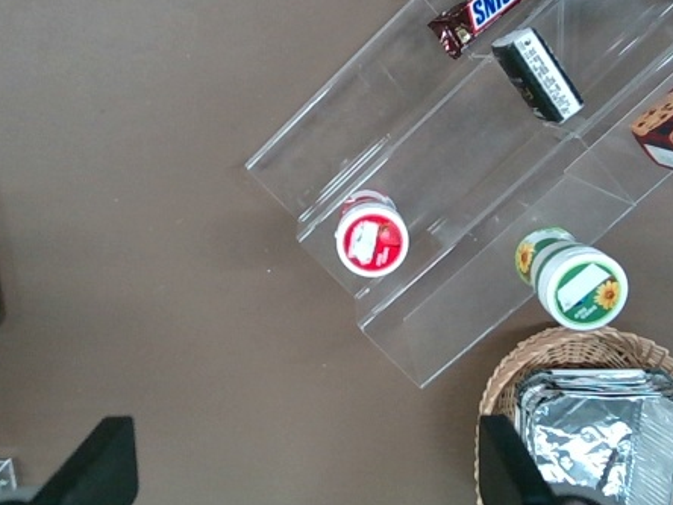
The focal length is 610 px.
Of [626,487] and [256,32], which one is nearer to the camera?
[256,32]

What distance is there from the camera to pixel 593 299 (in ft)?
1.211

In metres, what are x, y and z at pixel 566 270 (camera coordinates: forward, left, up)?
(0.368, -0.141, -0.011)

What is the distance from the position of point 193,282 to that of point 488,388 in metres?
0.320

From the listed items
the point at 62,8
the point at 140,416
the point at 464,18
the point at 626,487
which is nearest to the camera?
the point at 464,18

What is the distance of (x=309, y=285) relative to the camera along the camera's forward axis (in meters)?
0.630

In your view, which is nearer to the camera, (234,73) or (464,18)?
(464,18)

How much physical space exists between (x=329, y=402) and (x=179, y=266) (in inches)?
8.64

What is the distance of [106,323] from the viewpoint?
0.646 meters

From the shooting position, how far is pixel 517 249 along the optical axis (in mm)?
474

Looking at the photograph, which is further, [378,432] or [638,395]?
[378,432]

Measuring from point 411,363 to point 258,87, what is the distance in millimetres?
296

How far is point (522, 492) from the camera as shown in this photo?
0.363ft

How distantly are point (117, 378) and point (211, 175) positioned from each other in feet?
0.817

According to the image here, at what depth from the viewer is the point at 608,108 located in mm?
506

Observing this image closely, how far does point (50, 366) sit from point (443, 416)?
428 millimetres

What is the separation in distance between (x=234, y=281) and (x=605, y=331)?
0.384 meters

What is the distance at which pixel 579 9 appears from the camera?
0.545 meters

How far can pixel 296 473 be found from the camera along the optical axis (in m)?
0.697

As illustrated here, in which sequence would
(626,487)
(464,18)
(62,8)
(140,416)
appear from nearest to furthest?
(464,18), (62,8), (626,487), (140,416)

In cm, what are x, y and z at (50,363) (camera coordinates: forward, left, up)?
(66.2, 30.5, -11.7)

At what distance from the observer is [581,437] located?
595mm

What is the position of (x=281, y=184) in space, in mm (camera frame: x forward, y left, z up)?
(598, 55, 68)
